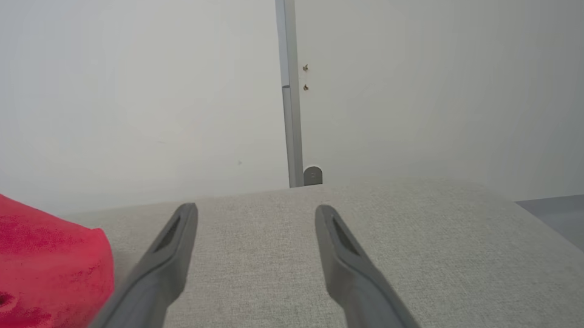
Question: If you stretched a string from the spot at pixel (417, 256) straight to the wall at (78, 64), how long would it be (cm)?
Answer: 61.0cm.

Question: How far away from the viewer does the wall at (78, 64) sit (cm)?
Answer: 49.9cm.

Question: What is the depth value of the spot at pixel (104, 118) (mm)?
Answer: 548mm.

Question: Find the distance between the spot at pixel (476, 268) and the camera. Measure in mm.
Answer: 283mm.

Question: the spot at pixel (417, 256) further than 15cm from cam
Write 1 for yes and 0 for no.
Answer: 1

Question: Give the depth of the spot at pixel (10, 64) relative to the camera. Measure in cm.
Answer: 47.5cm.

